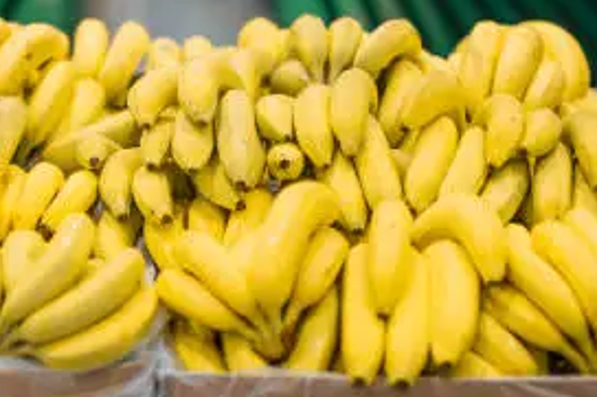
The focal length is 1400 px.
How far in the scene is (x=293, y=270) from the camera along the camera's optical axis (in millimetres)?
2053

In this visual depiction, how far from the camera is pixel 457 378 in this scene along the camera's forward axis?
6.56 ft

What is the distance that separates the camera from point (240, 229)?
221 centimetres

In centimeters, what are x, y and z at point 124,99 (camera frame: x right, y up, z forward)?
(-33, 19, 265)

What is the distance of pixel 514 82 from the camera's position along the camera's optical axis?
2.51 metres

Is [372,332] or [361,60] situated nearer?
[372,332]

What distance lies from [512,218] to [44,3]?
115 inches

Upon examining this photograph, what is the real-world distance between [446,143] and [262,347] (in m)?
0.52

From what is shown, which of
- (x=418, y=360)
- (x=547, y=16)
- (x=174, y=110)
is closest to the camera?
(x=418, y=360)

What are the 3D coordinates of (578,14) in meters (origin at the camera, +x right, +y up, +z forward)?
(0.93, 0.62, 4.75)

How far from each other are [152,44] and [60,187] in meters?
0.53

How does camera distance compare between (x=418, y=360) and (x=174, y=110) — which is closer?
(x=418, y=360)

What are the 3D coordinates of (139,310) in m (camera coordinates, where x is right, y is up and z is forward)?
(-0.23, -0.16, 2.03)

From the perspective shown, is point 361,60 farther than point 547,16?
No

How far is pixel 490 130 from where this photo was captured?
2336 mm

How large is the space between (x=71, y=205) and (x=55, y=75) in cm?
34

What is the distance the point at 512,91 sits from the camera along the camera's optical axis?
2514 millimetres

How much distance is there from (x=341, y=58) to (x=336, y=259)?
1.71 ft

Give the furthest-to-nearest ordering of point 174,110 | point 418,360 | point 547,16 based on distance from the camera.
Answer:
point 547,16 > point 174,110 > point 418,360

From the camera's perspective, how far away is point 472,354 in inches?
81.8

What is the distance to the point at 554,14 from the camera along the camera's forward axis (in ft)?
15.9

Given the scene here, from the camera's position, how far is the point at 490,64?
254cm

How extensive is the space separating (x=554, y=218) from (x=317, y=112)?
0.41m
